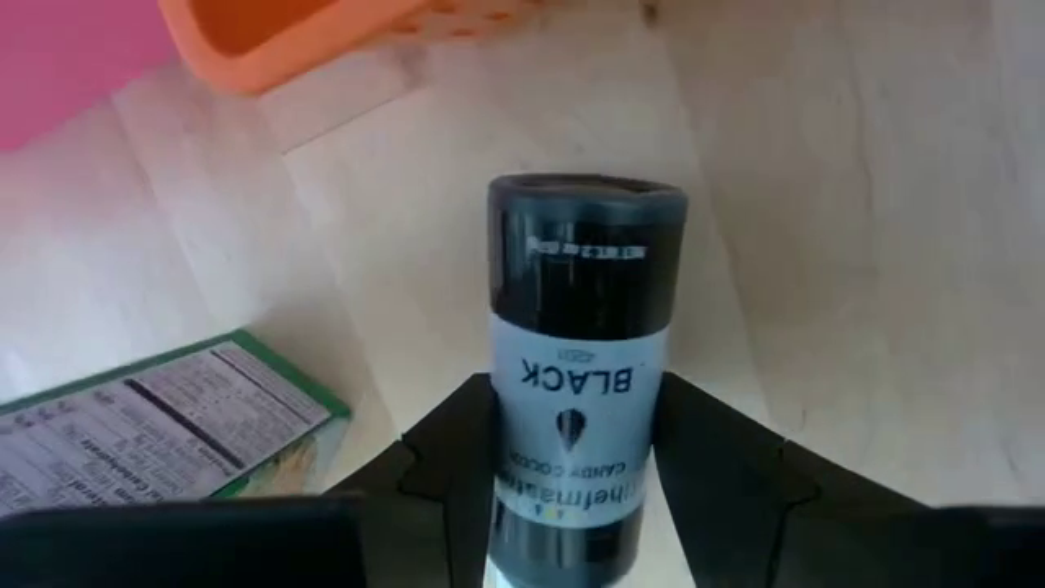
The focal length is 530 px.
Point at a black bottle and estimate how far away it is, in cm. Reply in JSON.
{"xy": [585, 229], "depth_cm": 7.4}
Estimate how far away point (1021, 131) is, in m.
0.074
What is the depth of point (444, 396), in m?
0.111
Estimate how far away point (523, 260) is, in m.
0.078
